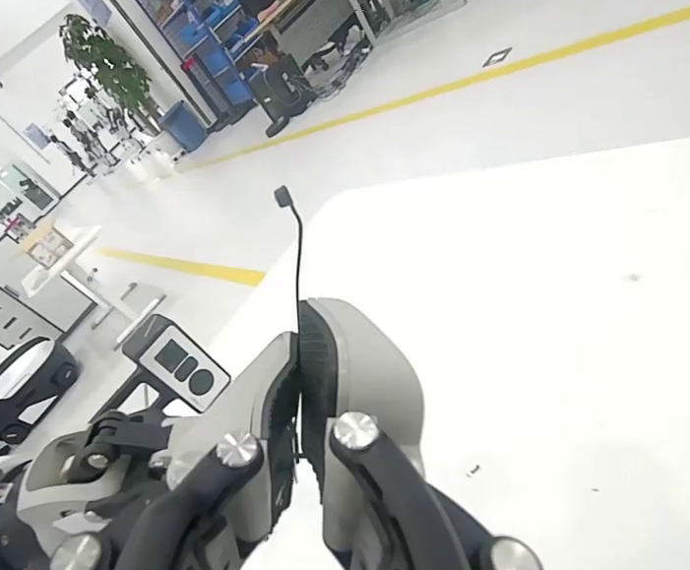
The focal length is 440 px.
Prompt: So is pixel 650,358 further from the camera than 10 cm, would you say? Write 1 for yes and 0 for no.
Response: 1

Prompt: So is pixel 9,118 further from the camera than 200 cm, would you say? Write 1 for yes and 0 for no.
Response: 1

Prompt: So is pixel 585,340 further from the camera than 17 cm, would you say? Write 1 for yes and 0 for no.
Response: 1

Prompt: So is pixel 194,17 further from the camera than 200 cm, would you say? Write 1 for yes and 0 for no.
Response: 1

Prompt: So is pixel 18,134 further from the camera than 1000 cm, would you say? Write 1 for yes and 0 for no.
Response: 0

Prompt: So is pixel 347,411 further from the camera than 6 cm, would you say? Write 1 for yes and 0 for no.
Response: 1

